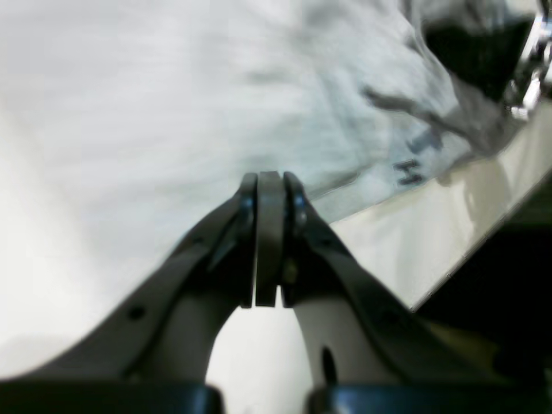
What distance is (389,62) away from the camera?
27.3 cm

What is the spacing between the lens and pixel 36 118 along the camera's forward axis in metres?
0.17

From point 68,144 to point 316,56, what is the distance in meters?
0.19

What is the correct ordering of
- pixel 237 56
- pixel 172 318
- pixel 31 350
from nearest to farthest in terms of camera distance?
1. pixel 172 318
2. pixel 31 350
3. pixel 237 56

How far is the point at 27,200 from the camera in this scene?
0.16 m

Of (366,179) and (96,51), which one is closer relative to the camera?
(96,51)

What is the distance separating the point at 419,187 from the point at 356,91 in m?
0.11

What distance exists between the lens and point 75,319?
6.64 inches

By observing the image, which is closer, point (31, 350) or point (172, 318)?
point (172, 318)

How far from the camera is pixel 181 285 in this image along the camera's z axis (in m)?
0.07

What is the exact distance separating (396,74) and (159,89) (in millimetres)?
199

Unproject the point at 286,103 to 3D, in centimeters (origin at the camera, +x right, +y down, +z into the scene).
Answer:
(0.8, -7.8, 23.8)

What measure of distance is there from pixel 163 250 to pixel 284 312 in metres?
0.10

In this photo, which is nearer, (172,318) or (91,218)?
(172,318)

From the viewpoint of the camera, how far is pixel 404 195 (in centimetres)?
29.3

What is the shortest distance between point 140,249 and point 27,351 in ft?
0.24

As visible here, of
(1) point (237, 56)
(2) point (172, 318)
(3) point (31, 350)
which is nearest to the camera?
(2) point (172, 318)

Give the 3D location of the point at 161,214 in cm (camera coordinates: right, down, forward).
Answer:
(-7.1, 0.4, 19.3)

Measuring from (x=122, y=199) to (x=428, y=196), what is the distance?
27.0 cm

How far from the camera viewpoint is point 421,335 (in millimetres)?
60

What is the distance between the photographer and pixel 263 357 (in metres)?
0.22

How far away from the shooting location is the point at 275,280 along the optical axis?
101mm

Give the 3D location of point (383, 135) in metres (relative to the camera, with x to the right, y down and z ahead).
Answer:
(0.092, -0.062, 0.271)
